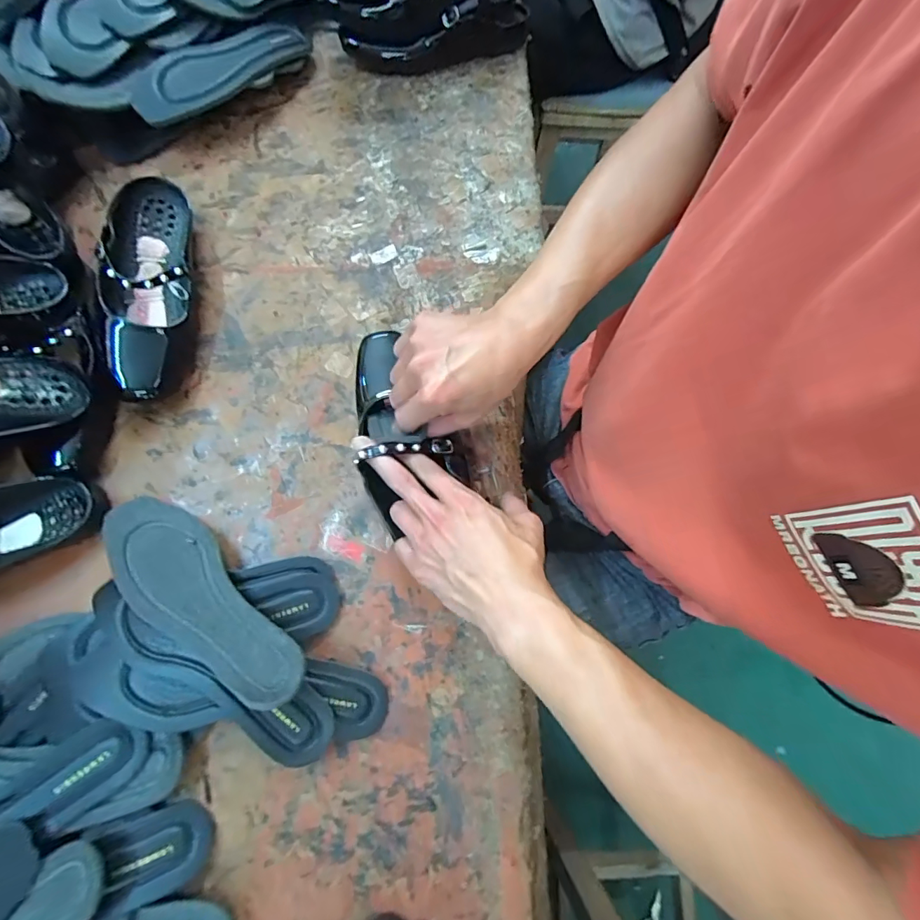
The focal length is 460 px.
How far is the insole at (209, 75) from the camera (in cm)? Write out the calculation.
Opposite edges: (131, 107), (301, 31)
Actual size across the line of sight ≈ 20.8 cm
Apparent size = √((301 − 131)² + (107 − 31)²) = 186 px
Depth = focal length × actual size ÷ apparent size = 460 × 20.8 ÷ 186 = 51.4 cm
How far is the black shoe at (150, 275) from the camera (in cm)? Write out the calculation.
Opposite edges: (145, 177), (145, 400)
Actual size across the line of sight ≈ 21.4 cm
Apparent size = 400 − 177 = 223 px
Depth = focal length × actual size ÷ apparent size = 460 × 21.4 ÷ 223 = 44.1 cm
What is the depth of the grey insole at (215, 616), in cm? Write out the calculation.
Opposite edges: (120, 504), (275, 707)
Actual size across the line of sight ≈ 20.0 cm
Apparent size = √((275 − 120)² + (707 − 504)²) = 255 px
Depth = focal length × actual size ÷ apparent size = 460 × 20.0 ÷ 255 = 36.1 cm
